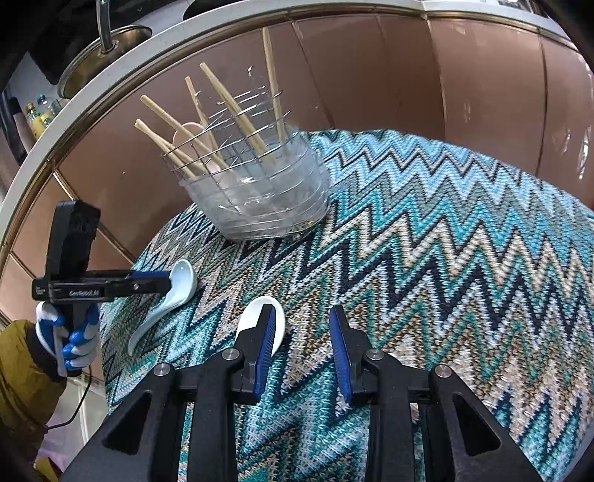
**How far is pixel 319,77 located from the zigzag cloth @ 427,260?**
roughly 48.3 cm

**Work out how far the zigzag cloth @ 427,260 is from the camera's viewpoint.**
roughly 16.7 cm

**In three-dimensional space, how far apart are pixel 271,412 and pixel 192,264?**
roughly 20.9 cm

**How far from the camera would you say pixel 223,250 is?**
roughly 26.8 cm

**Work out how far pixel 192,264 is from the camera's viewpoint.**
roughly 27.3 cm

**How far away from the viewer does pixel 339,434 sit?**
roughly 10.8 cm

**Estimate how far from the lens pixel 271,412 is.**
roughly 13.1 cm

**What distance separates pixel 319,77 from the camera?**
roughly 41.4 cm

